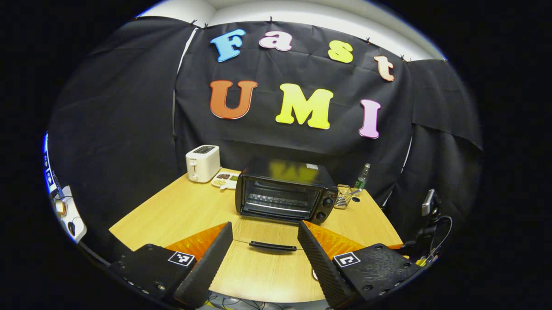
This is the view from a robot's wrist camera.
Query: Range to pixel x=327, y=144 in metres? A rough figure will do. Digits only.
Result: 0.85
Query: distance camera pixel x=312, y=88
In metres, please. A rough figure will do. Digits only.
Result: 0.77
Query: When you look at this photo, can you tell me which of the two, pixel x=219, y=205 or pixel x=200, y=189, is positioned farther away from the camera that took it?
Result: pixel x=200, y=189
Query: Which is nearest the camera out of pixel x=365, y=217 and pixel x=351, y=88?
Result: pixel x=365, y=217
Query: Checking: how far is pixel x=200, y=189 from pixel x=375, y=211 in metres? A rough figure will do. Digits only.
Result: 0.83
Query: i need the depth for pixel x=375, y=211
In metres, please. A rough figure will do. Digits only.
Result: 0.54
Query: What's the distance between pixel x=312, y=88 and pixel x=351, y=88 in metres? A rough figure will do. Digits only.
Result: 0.26
